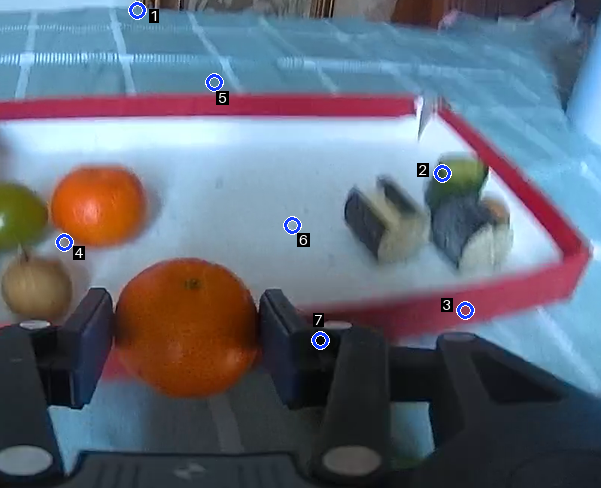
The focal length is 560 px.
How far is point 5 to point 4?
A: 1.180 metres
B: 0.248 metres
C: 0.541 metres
B
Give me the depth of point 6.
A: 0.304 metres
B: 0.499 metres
A
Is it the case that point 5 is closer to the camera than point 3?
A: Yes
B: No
B
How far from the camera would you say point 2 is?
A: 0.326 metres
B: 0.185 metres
A
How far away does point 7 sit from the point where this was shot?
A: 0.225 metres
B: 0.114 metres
B
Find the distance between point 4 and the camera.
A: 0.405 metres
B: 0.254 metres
B
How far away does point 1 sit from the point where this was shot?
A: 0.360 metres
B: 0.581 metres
B
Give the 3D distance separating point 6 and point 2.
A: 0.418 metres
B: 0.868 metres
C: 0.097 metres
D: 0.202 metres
C
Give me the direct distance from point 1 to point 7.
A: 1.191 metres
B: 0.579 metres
B
